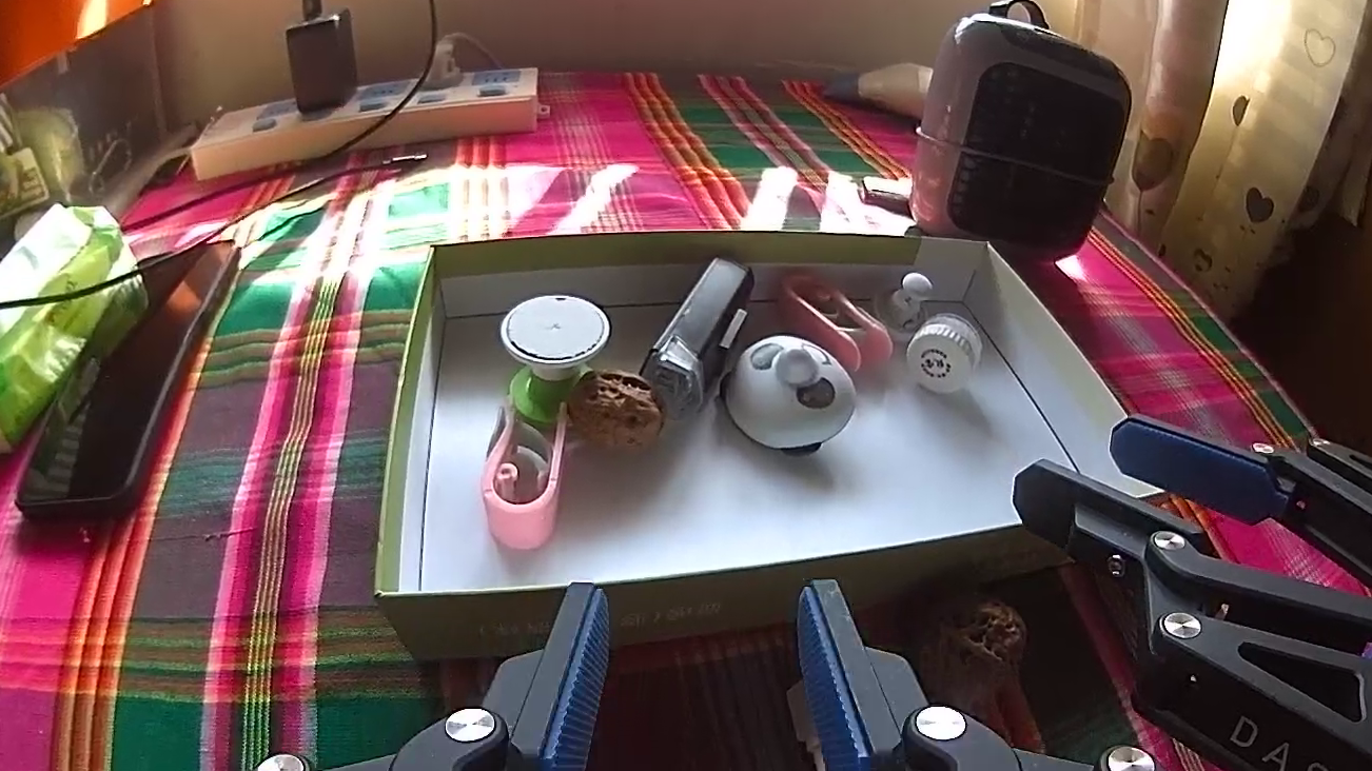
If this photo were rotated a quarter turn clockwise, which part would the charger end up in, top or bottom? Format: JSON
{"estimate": "top"}
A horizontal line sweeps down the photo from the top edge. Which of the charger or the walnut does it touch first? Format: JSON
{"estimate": "the charger"}
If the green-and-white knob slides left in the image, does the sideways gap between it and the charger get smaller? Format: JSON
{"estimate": "yes"}
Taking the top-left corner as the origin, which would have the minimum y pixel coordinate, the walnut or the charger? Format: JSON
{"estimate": "the charger"}
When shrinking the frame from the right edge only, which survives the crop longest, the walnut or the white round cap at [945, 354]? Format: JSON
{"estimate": "the walnut"}
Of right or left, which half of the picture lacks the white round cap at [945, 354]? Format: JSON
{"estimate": "left"}
